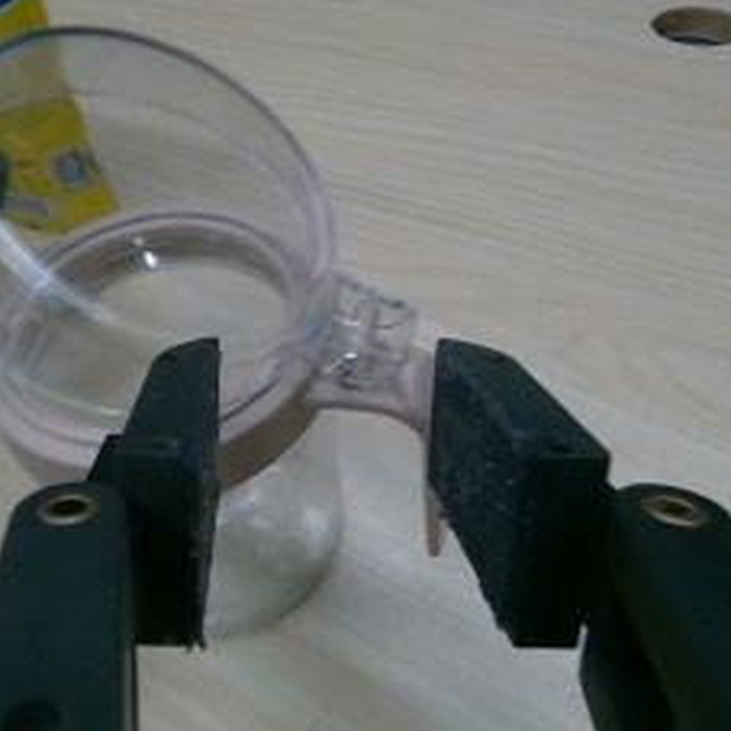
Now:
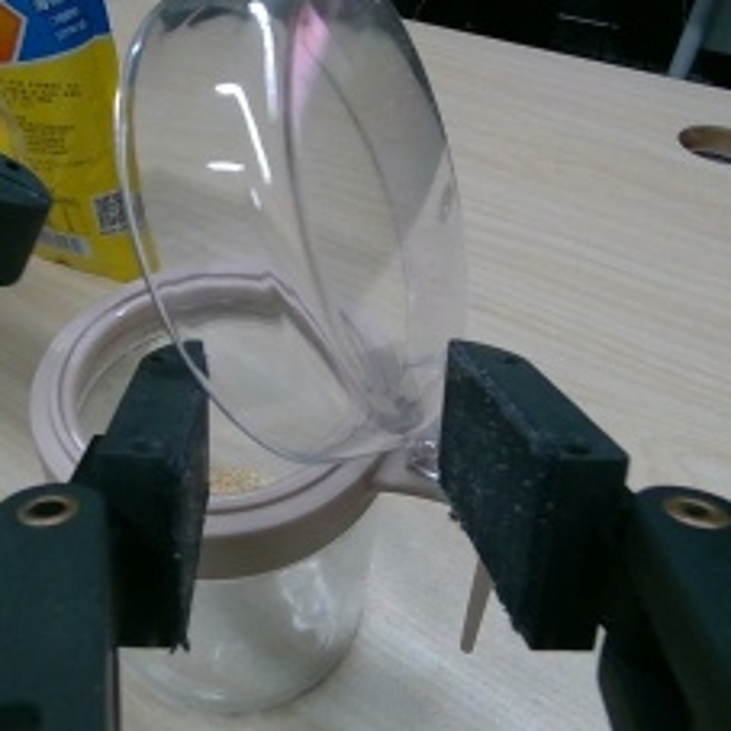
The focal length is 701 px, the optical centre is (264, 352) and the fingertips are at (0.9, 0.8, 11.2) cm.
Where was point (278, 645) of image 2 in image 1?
[261, 567]
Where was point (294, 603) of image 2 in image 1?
[272, 527]
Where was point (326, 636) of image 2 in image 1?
[307, 555]
